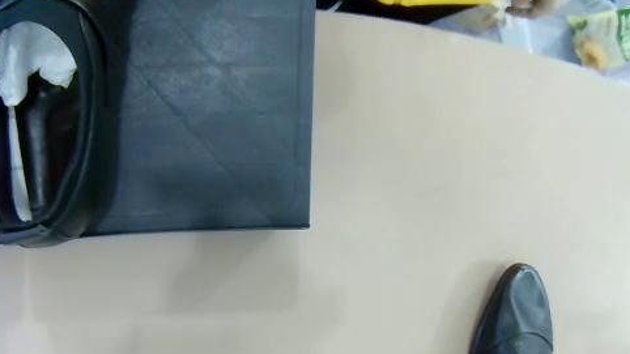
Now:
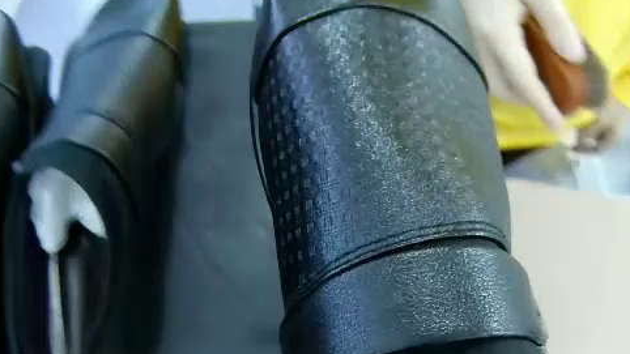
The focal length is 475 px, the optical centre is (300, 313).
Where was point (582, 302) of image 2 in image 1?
[511, 149]
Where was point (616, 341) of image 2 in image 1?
[542, 187]
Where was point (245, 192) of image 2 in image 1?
[198, 36]
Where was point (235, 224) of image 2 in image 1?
[190, 66]
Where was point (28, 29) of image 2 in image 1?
out of view
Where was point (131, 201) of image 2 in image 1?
[99, 48]
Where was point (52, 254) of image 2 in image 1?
[12, 109]
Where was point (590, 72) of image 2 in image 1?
out of view
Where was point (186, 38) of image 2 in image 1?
out of view
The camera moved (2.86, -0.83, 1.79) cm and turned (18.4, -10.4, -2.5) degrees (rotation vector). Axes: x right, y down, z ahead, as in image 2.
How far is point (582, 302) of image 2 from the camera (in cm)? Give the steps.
In image 1: (511, 149)
Lens distortion: too large to triangulate
Estimated depth ≈ 37.6 cm
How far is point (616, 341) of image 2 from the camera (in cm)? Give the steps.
In image 1: (542, 187)
Lens distortion: too large to triangulate
Estimated depth ≈ 37.0 cm
